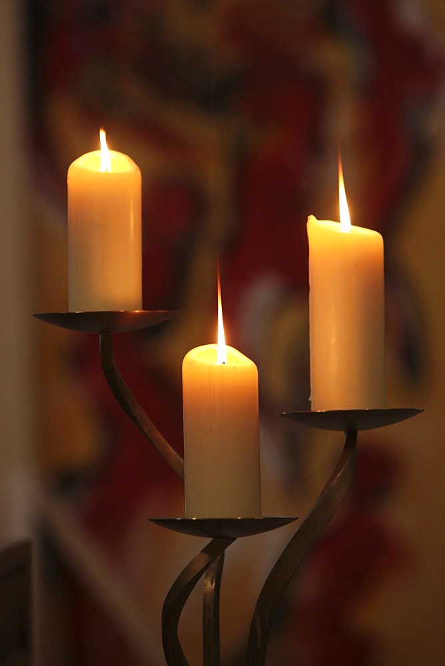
How far back from the lens is the lit candle at <345, 314>? Roughly is fine. Write numbers in words.
one hundred one centimetres

So how far is the lit candle at <345, 314> from the surface at <95, 192>? Roughly is fine. Write numbers in words.
twenty-three centimetres

How far is the black metal stem at <135, 406> from where the picture was taken? Roughly is fine. Write numbers in words.
one hundred fifteen centimetres

